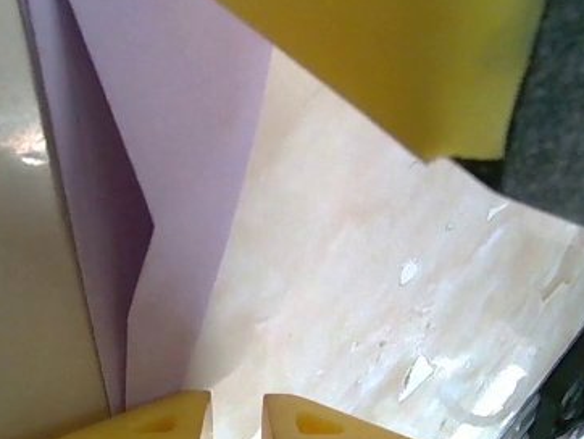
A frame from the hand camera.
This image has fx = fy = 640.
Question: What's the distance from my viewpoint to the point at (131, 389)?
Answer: Estimated at 8.5 cm.

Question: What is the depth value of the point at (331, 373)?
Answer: It's about 13.1 cm away.

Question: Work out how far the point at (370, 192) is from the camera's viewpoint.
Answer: 11.4 cm from the camera.

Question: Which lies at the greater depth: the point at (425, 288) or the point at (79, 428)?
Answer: The point at (425, 288), I'd say.

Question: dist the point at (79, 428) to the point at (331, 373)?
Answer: Around 6.1 cm, point to point.

